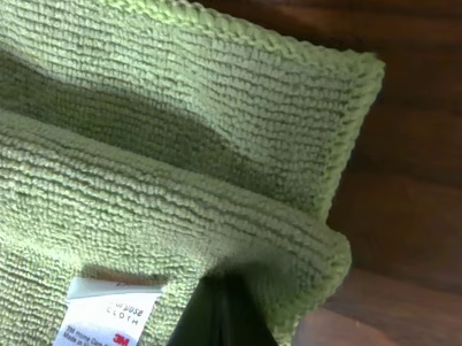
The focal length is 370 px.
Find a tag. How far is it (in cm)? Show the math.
Position in the image: (110, 306)
Opposite edges: (65, 314), (139, 337)
Size in pixels = sqrt((139 - 65)^2 + (337 - 314)^2) = 77 px
Actual size: about 2.3 cm
Depth = focal length * actual size / size in pixels = 370 * 2.3 / 77 = 11.1 cm
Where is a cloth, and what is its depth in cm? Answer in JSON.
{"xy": [102, 135], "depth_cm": 9.0}
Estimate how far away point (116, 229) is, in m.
0.09
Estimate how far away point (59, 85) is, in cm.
8.8
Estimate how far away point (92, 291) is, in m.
0.10
